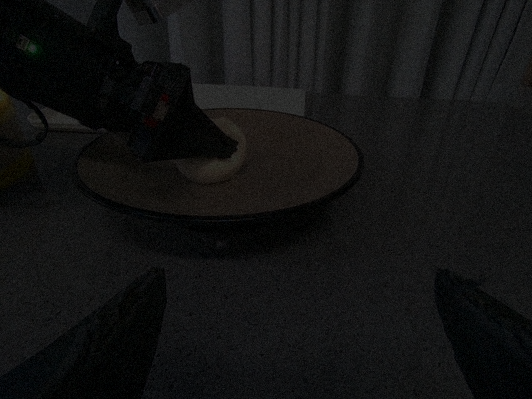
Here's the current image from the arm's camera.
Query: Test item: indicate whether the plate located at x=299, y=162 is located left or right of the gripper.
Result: right
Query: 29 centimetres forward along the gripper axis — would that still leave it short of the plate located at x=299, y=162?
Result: No.
